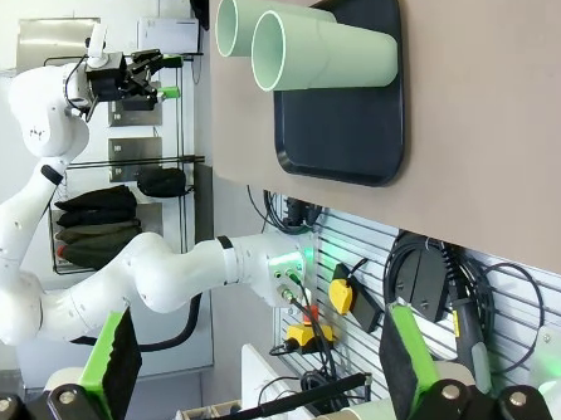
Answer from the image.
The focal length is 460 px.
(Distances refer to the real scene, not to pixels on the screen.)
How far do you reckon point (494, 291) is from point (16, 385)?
188.9 inches
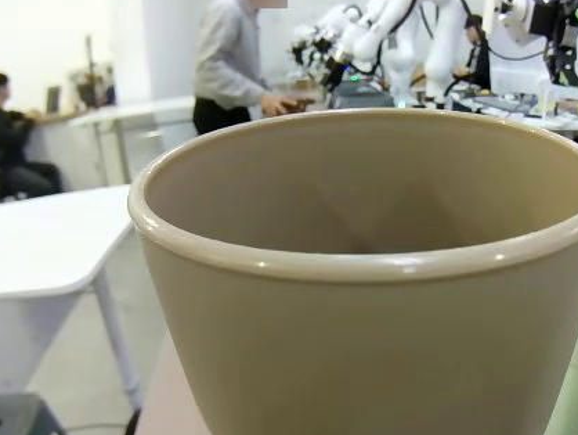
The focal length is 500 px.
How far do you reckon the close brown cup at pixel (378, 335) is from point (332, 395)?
0.4 inches
